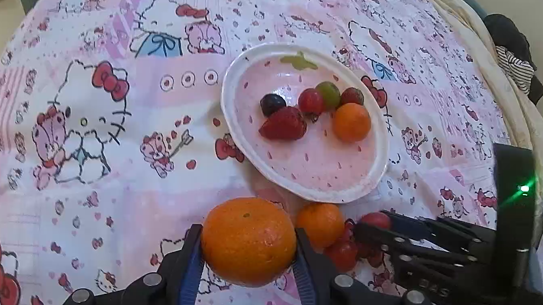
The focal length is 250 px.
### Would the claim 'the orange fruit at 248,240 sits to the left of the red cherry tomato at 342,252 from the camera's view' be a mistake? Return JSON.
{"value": "no"}

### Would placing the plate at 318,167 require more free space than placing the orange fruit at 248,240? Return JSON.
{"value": "yes"}

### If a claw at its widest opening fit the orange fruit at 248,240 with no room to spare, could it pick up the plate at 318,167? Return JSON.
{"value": "no"}

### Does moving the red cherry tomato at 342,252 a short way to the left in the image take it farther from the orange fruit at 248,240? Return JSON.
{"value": "no"}

